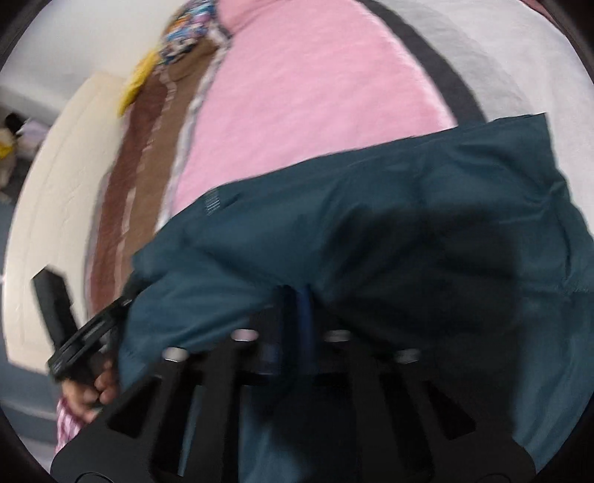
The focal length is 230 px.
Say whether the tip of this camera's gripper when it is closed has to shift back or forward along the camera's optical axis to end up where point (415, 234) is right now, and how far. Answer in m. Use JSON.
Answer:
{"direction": "back", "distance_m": 0.025}

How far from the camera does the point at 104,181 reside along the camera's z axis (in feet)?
2.267

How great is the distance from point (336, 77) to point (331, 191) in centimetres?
14.8

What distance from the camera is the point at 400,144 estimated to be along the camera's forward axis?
0.434 feet

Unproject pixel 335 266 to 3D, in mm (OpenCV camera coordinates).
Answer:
(22, 16, 124)

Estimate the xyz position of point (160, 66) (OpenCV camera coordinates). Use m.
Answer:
(-0.576, -0.734, 0.617)

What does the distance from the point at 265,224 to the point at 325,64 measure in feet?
0.671

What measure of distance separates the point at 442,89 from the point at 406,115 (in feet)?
0.151

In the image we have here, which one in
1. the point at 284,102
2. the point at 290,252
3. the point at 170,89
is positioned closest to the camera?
the point at 290,252

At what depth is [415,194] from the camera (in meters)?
0.109

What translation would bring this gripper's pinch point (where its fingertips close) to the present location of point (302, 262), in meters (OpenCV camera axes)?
(0.003, -0.022, 0.004)

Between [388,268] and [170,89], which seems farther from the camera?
[170,89]

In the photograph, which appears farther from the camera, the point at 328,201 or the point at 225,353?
the point at 328,201

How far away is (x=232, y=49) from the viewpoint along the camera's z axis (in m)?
0.417

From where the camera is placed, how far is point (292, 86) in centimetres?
21.9

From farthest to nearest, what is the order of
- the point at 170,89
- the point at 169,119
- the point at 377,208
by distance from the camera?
the point at 170,89 > the point at 169,119 > the point at 377,208

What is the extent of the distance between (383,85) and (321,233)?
5.82 inches

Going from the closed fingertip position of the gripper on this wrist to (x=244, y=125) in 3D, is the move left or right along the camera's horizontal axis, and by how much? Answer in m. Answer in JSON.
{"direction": "left", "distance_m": 0.065}

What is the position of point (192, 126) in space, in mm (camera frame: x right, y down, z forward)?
(-197, -214, 362)

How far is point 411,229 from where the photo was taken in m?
0.105

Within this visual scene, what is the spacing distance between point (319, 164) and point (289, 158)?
4.8 cm

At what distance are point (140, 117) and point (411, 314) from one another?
1.136 m

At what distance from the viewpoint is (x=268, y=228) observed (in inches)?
5.58

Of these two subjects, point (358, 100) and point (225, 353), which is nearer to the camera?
point (225, 353)

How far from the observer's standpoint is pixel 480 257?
8.2cm

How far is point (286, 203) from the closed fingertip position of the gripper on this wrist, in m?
0.061

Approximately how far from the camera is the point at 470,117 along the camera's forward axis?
11.0 centimetres
